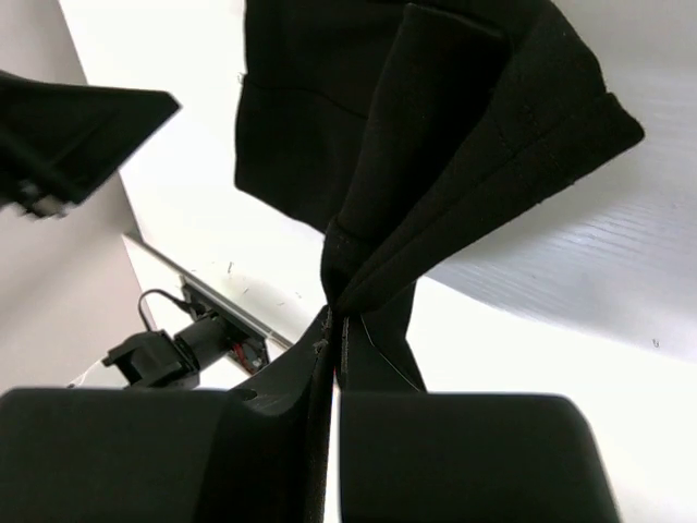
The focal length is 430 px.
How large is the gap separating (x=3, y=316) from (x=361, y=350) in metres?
0.774

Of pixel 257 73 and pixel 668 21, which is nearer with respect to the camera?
pixel 668 21

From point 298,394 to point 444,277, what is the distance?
23.1cm

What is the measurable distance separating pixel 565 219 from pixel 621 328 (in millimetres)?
67

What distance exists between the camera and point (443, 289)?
0.299m

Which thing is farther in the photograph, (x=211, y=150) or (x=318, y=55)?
(x=211, y=150)

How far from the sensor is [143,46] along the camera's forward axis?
42.6 centimetres

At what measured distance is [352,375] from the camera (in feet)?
0.281

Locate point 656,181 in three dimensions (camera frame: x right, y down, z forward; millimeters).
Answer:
(131, -34, 186)

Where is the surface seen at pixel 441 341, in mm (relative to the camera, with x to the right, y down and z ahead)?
(63, 63, 325)

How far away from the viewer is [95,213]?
694 mm

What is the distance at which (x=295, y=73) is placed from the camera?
0.961ft

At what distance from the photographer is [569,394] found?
268mm

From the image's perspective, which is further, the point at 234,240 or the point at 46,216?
the point at 234,240

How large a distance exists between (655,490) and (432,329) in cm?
16.6

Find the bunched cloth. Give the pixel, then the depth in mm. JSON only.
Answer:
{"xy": [436, 110], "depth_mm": 142}

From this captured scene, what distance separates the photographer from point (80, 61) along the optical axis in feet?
1.814

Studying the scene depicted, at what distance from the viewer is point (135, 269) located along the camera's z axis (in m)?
0.777
